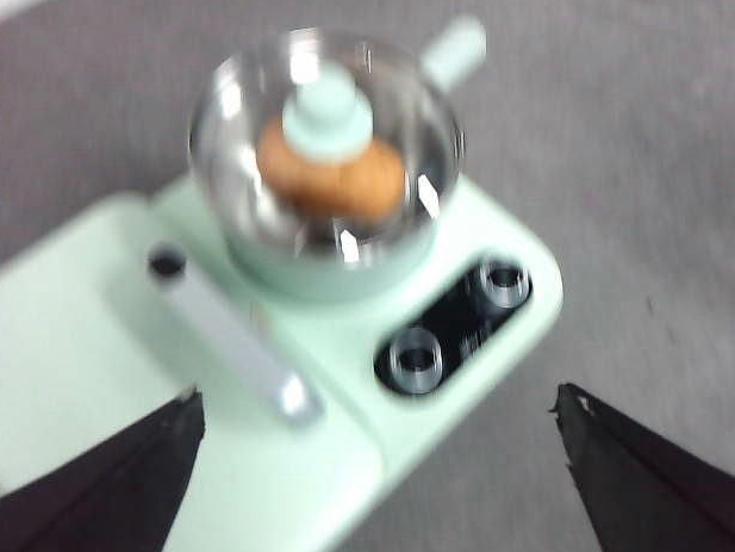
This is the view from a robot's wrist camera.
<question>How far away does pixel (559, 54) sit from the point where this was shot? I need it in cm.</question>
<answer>53.7</answer>
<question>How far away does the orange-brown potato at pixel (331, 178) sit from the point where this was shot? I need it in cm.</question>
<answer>31.2</answer>
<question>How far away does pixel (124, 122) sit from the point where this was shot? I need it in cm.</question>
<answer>48.7</answer>
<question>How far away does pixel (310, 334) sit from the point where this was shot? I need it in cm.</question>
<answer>35.8</answer>
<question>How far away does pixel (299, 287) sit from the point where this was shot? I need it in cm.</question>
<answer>32.8</answer>
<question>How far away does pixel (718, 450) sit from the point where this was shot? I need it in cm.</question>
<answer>39.5</answer>
